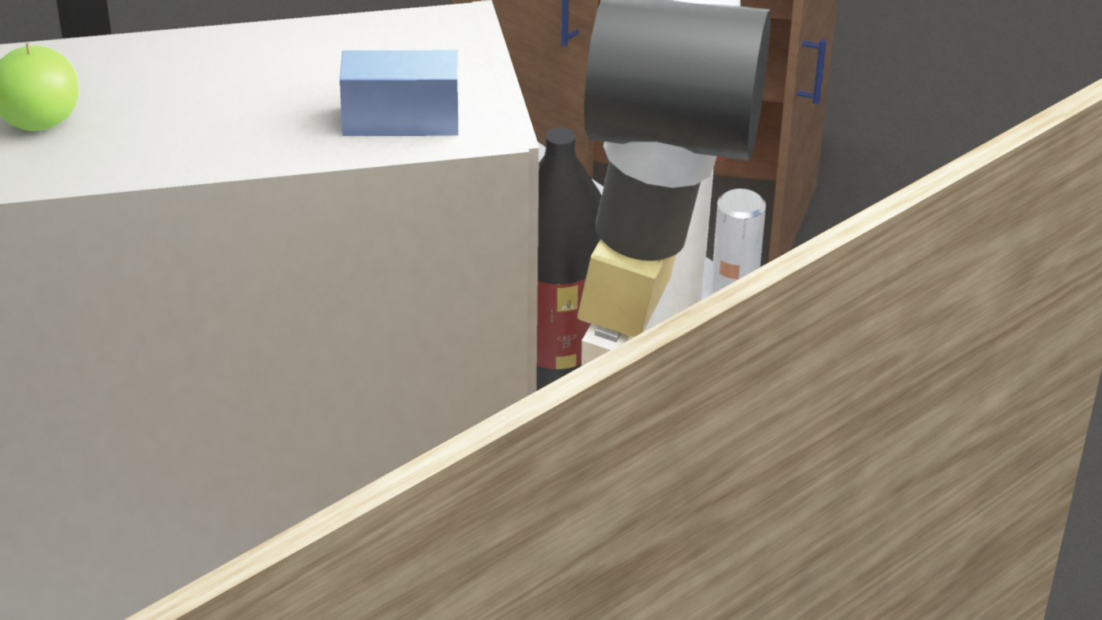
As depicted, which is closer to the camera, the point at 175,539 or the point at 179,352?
the point at 179,352

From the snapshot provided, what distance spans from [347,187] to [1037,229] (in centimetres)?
59.9

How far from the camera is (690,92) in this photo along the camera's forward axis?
1494 millimetres

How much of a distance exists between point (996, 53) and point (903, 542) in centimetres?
218.1

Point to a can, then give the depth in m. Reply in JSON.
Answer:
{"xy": [737, 237], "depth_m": 2.358}

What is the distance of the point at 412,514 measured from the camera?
1451 mm

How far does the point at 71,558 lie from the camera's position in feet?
6.309

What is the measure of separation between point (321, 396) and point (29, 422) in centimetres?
24.8

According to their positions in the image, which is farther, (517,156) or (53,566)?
(53,566)

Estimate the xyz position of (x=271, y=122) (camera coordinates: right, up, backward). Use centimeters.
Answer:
(-23.1, 15.5, -176.4)

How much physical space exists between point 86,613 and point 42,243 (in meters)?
0.427

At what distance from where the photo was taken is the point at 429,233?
1.769 m

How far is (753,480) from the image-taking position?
68.46 inches

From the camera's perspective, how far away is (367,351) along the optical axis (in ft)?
6.024

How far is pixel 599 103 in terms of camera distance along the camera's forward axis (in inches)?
59.50

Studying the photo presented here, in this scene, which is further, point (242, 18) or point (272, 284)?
point (242, 18)

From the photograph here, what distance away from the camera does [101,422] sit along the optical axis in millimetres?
1831

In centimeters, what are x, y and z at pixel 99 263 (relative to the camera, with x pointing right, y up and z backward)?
(-36.4, 3.8, -172.5)
